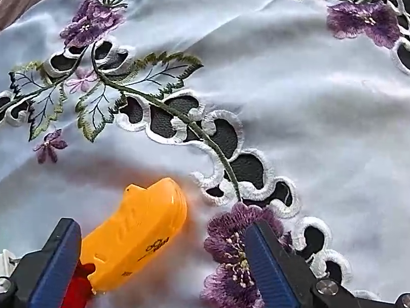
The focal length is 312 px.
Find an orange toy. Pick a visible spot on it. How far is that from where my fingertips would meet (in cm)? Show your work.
Where the fingertips would meet: at (163, 227), depth ≈ 12.9 cm
Orange toy: at (136, 241), depth ≈ 14.9 cm
Ahead = object depth - fingertip depth = 14.9 - 12.9 = 2.0 cm
Right of the fingertips ≈ -1.4 cm
Down from the fingertips ≈ 1.3 cm
Straight-line distance = √(ahead² + right² + down²) = √(2.0² + (-1.4)² + 1.3²) = 2.8 cm
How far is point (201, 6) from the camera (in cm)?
23.4
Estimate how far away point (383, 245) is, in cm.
12.6
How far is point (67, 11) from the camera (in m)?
0.286
